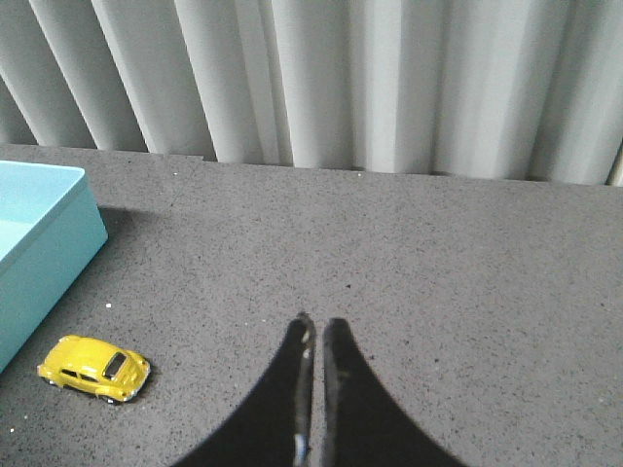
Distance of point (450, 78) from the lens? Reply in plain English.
594 millimetres or so.
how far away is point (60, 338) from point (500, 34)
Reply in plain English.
Around 572 millimetres.
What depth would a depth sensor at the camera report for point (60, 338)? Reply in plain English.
About 503 millimetres.
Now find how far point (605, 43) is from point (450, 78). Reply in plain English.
I'd say 165 millimetres.
